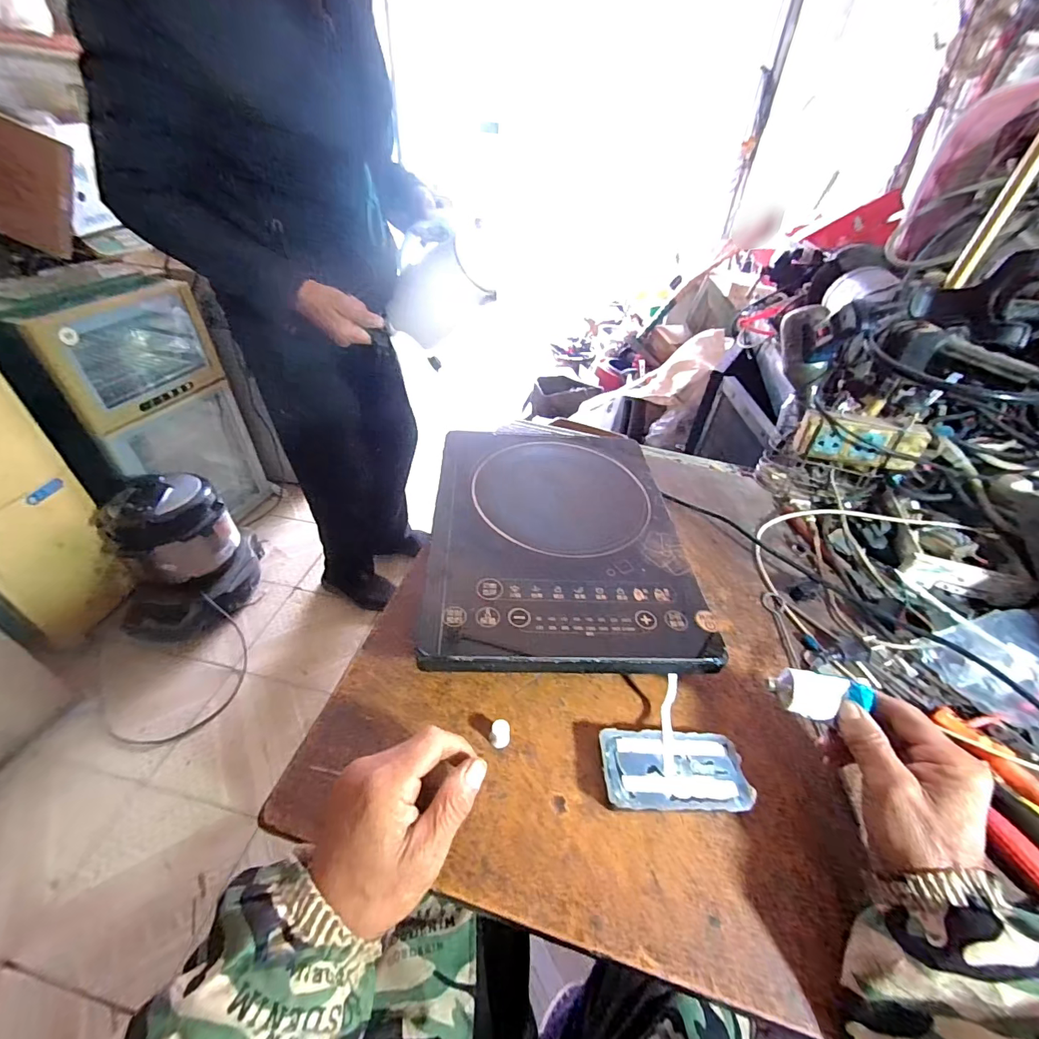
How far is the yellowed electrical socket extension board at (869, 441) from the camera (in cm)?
57.8
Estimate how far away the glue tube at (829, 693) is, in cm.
34.7
